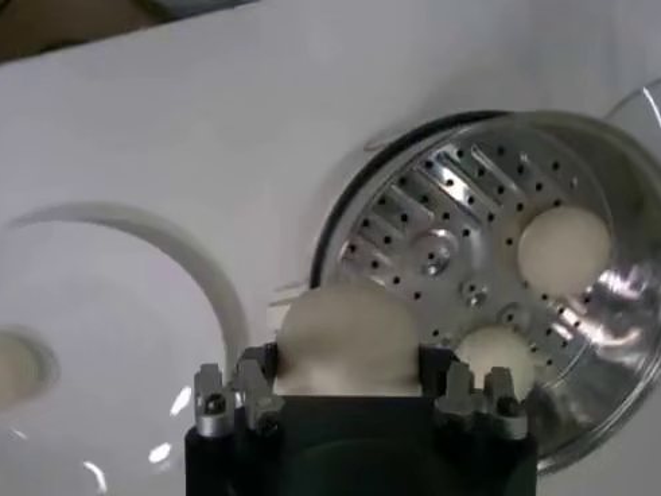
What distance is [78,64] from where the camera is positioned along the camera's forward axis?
42.4 centimetres

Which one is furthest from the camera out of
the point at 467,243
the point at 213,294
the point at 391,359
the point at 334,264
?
the point at 213,294

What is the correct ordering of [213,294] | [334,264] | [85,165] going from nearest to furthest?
[334,264], [85,165], [213,294]

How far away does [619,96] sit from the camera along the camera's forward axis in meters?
0.550

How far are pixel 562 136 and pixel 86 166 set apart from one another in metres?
0.443

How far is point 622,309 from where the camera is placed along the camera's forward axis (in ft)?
1.315

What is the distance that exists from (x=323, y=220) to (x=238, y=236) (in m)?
0.098

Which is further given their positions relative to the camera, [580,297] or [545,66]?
[545,66]

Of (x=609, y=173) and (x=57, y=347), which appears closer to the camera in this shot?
(x=609, y=173)

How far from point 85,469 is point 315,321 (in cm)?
46.2

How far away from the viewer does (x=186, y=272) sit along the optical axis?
0.468 meters

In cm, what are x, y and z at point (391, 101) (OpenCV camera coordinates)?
(6.8, -16.4, 49.6)

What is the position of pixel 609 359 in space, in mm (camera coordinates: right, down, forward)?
(251, 100, 397)

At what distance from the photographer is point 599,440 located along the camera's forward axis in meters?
0.360

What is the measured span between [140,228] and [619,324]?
1.579 feet

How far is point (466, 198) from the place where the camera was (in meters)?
0.373

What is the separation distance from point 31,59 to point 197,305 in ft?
0.946

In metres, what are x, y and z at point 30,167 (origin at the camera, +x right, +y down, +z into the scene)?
(-0.301, -0.080, 0.435)

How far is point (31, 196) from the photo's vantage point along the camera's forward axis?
0.441 metres

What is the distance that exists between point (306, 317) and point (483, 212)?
21.4 cm

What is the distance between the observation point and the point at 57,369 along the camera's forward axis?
0.484 metres

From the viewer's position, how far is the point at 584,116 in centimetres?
29.0
